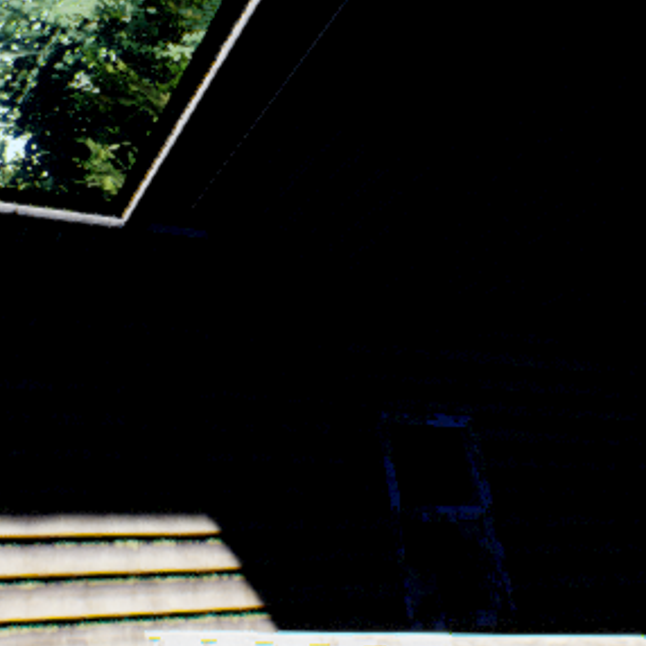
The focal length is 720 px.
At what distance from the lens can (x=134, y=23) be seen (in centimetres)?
1563

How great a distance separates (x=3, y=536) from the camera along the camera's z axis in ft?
16.1

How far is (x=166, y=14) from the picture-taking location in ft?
54.4

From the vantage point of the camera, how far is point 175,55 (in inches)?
622

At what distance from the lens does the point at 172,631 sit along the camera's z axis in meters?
4.78

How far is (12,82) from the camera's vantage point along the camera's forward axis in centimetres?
1754

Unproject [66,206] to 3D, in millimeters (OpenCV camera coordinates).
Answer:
(-1668, -760, 4430)

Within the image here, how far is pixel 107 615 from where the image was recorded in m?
5.10

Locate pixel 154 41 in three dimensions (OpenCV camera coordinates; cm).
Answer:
(-422, -701, 1655)

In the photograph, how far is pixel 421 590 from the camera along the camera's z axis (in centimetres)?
1795

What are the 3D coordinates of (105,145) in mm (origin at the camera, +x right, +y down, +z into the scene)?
(-5509, -4466, 17022)

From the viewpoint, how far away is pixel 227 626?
18.0ft
